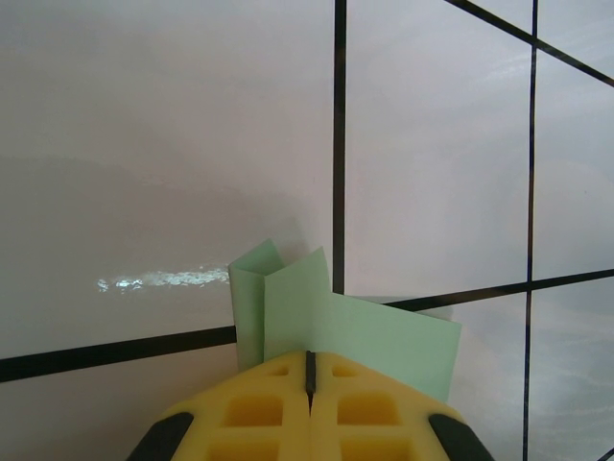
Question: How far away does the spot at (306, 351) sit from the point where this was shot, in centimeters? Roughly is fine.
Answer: 9

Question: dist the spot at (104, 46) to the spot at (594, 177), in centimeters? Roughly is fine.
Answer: 22

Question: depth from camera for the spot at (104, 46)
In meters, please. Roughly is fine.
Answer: 0.07

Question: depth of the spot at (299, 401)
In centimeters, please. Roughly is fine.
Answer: 7

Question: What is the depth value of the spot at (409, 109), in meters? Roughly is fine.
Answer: 0.11

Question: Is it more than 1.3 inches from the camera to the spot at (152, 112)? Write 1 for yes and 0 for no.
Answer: 1

